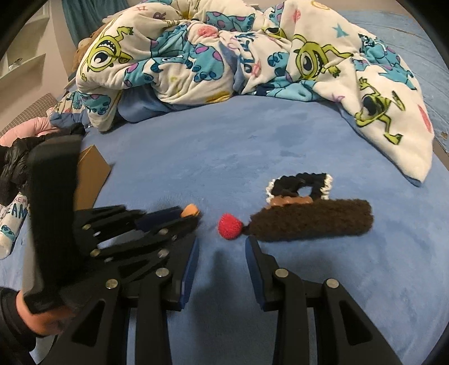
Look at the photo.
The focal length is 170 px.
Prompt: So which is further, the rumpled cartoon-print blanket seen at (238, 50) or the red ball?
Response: The rumpled cartoon-print blanket.

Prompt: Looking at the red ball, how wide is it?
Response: 2.5 cm.

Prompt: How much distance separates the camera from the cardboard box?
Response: 27.7 cm.

